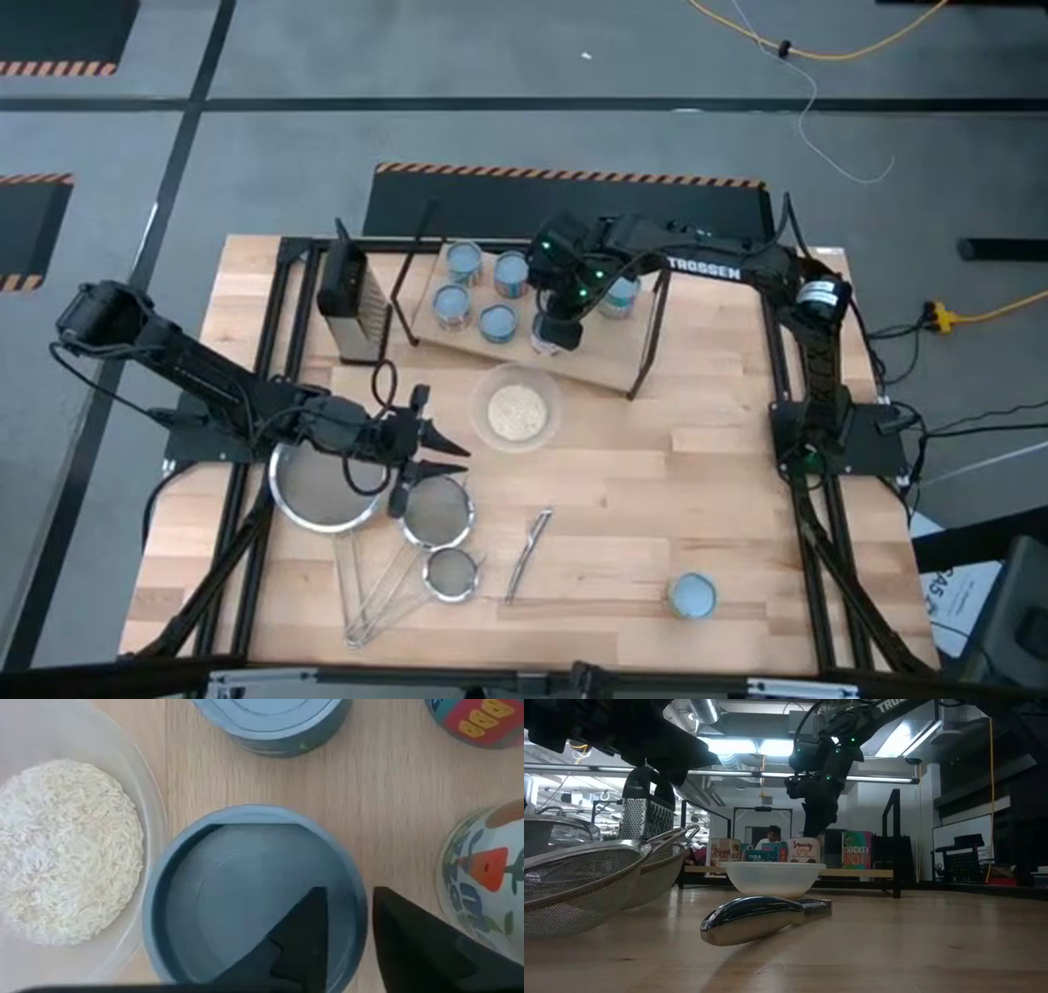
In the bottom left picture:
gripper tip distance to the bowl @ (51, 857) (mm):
180
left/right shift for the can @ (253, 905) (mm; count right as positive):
-30
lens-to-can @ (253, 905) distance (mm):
114
